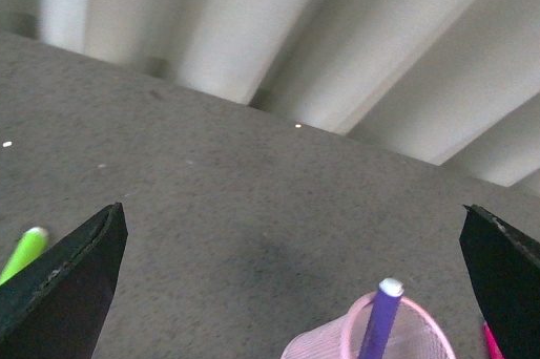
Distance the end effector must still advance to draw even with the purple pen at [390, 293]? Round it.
10 centimeters.
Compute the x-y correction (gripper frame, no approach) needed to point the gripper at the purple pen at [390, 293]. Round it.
Right by 8 centimeters, down by 15 centimeters.
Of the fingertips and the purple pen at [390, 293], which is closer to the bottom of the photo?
The purple pen at [390, 293].
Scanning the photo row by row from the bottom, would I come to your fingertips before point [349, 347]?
No.
